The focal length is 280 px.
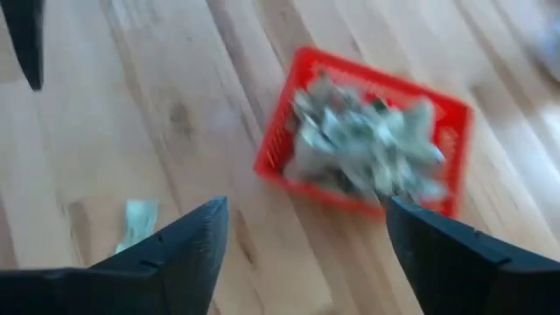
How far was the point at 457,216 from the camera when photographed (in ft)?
0.873

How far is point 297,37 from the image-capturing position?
298 mm

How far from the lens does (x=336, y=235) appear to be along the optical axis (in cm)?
25.2

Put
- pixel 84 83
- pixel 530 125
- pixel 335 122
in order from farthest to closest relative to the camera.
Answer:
pixel 530 125 → pixel 84 83 → pixel 335 122

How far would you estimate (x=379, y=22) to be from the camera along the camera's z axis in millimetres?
313

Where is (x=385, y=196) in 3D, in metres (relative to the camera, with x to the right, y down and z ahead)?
(0.076, 0.028, 0.213)

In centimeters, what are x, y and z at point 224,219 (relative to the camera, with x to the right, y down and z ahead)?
(-2.1, 2.1, 9.9)

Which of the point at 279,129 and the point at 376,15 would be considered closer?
the point at 279,129

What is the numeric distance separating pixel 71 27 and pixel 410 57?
34.7cm

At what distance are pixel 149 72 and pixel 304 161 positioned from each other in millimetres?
176

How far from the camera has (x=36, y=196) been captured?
23.7 cm

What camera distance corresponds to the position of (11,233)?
22.9cm

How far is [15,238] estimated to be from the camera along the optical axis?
9.00 inches

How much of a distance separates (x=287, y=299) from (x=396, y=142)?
0.157 m

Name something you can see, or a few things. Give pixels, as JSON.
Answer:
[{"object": "basket", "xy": [272, 143]}]

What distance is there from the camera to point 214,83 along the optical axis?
0.276m

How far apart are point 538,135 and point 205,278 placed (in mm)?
365

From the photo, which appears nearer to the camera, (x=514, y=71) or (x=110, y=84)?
(x=110, y=84)
